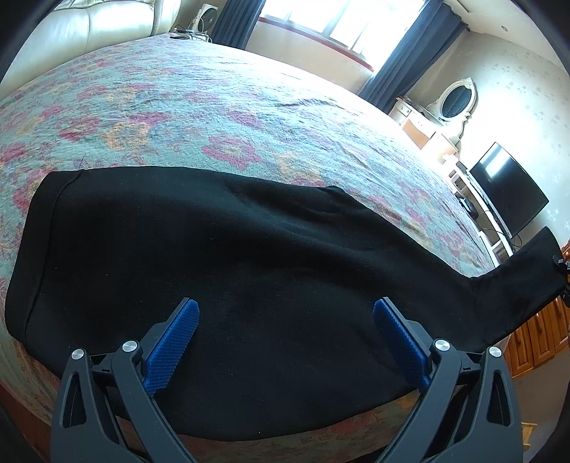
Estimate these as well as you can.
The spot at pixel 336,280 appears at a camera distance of 0.180 m.
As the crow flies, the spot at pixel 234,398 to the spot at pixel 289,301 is 0.078 m.
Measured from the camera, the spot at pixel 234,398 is 0.097 m away.
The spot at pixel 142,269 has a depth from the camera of 0.115 m.
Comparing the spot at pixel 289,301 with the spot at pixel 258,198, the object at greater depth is the spot at pixel 258,198.
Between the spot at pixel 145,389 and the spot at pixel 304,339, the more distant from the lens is the spot at pixel 304,339.
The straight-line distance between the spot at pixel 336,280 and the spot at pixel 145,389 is 0.161 m.
